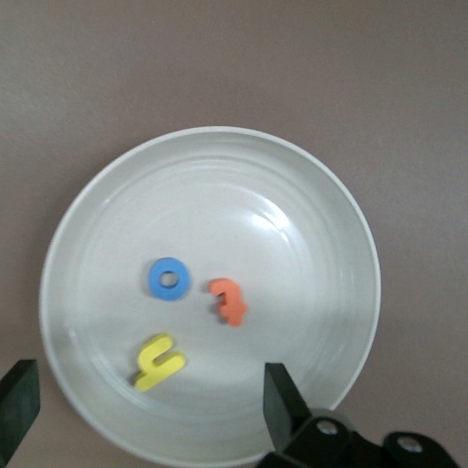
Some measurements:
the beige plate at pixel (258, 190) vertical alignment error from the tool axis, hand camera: Up 0.076 m
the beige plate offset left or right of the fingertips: Right 0.059 m
